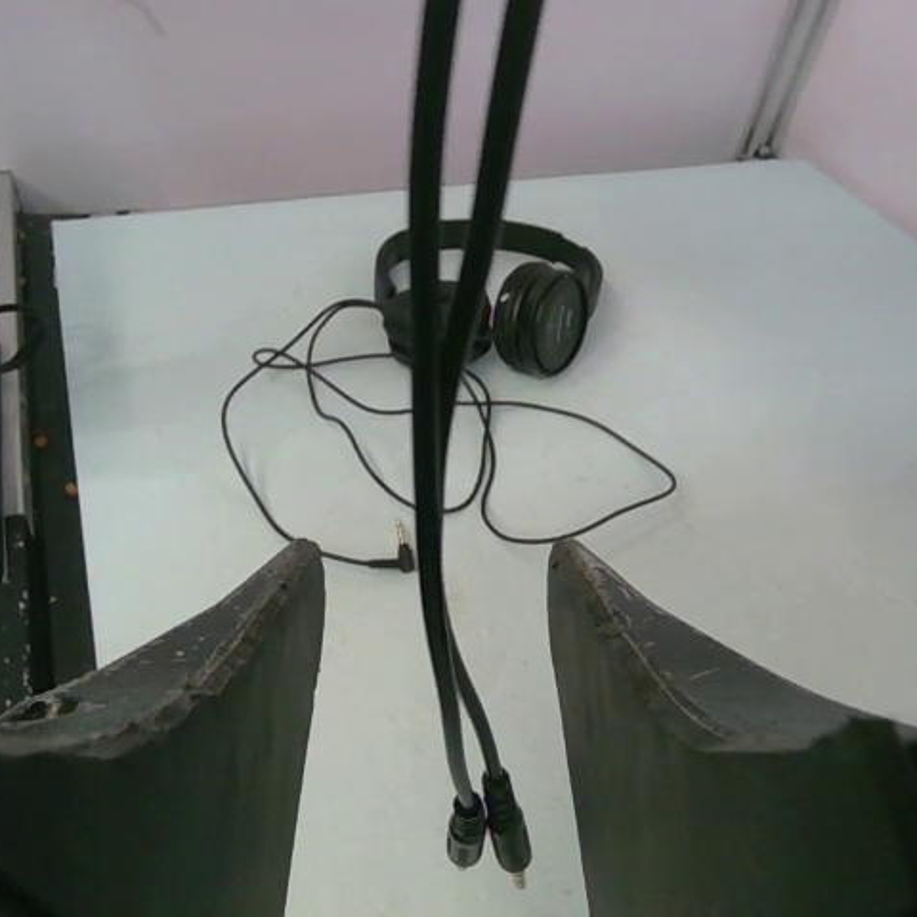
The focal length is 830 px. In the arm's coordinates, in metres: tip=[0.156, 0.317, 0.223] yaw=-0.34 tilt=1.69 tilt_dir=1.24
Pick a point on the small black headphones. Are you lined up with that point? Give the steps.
Small black headphones: pixel (533, 325)
Where the gripper would land if it went straight down: below the picture
Error right in the picture ≈ 0.072 m
Error up in the picture ≈ 0.317 m
Picture right, in the arm's axes = (cos(yaw), sin(yaw)) = (cos(-0.34), sin(-0.34)) = (0.943, -0.333)
Picture up, in the arm's axes = (-sin(yaw), cos(yaw)) = (0.333, 0.943)
Move = error right × picture right + error up × picture up = 0.072 × (0.943, -0.333) + 0.317 × (0.333, 0.943) = (0.173, 0.275) m
Target = tip + move = (0.156, 0.317) + (0.173, 0.275) = (0.329, 0.592) m
Distance to move = √(0.173² + 0.275²) = 0.325 m
Lined up (within 0.02 m)? 0.325 ≥ 0.02, so no
